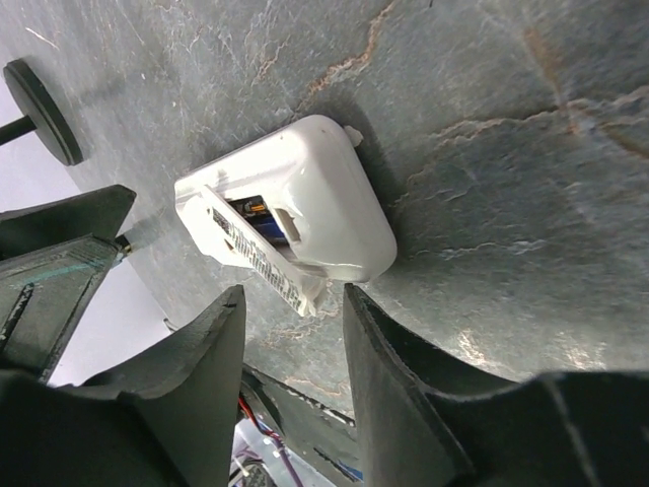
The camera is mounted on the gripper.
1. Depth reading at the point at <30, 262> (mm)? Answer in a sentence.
It's roughly 171 millimeters from the lens.
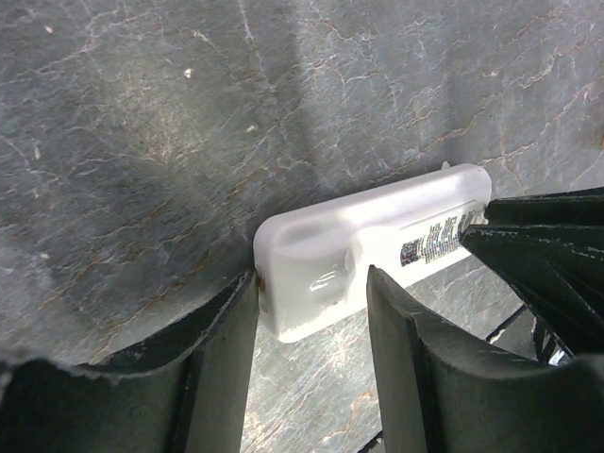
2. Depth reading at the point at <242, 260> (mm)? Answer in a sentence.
It's roughly 148 millimeters from the lens.
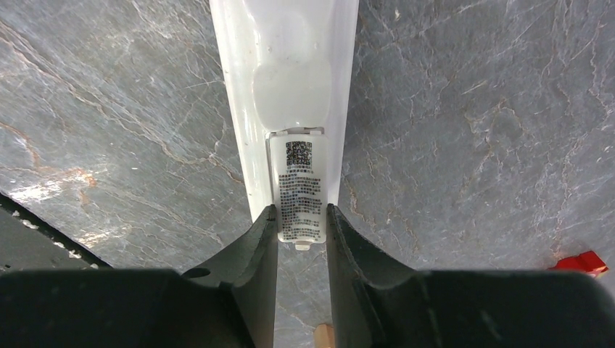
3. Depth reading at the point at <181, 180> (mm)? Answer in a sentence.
It's roughly 165 millimeters from the lens.
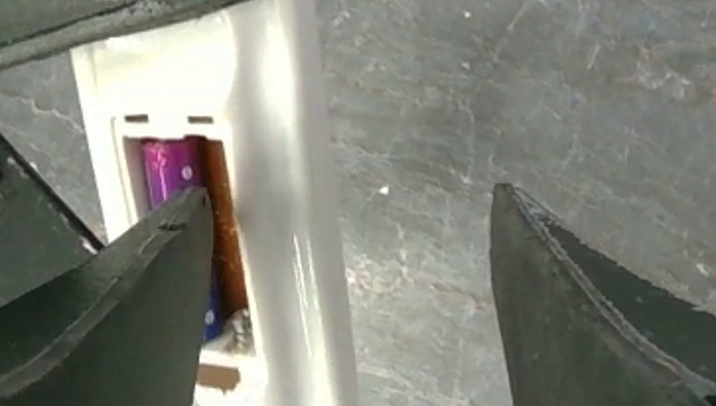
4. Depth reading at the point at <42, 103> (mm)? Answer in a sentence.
It's roughly 500 millimeters from the lens.
